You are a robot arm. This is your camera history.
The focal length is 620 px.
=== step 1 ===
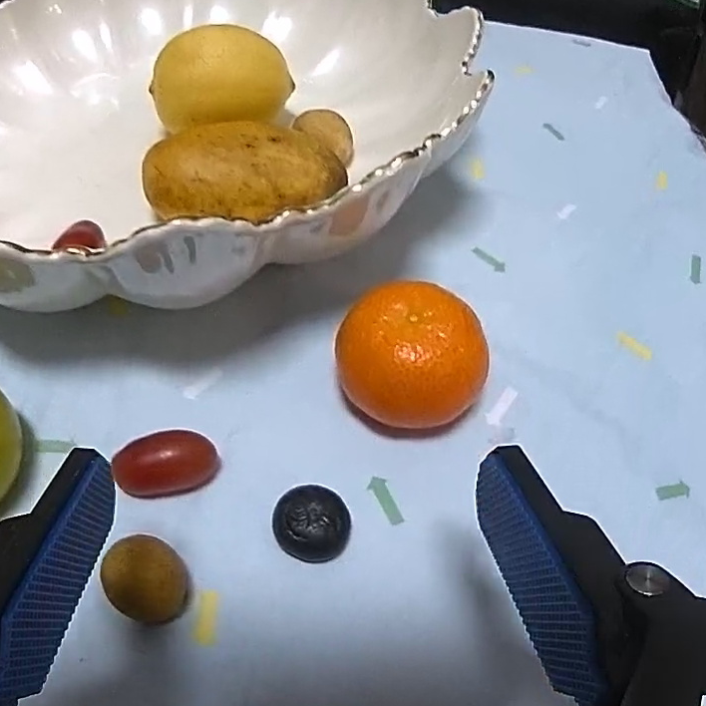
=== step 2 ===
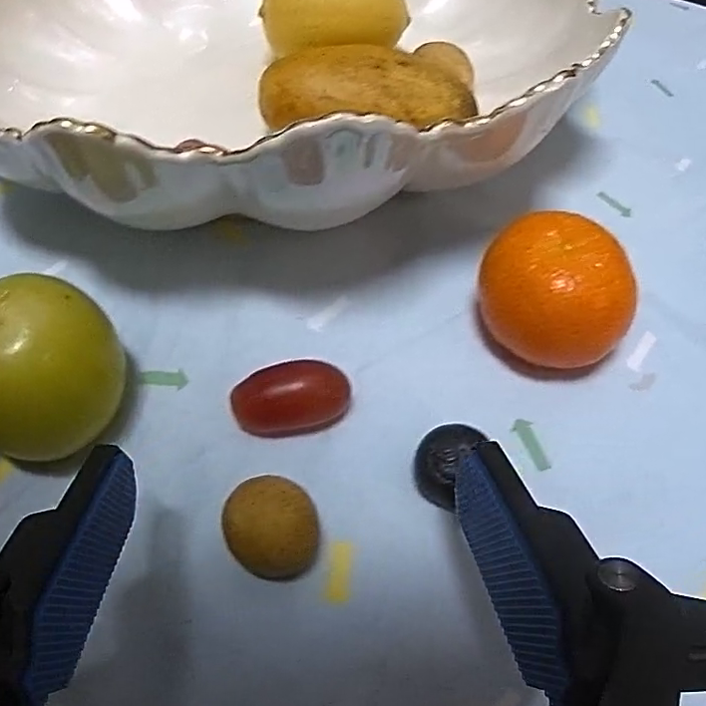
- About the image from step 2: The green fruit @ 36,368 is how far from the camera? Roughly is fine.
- The green fruit @ 36,368 sits about 13 cm away.
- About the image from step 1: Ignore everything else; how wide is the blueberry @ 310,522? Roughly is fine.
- The blueberry @ 310,522: about 2 cm.
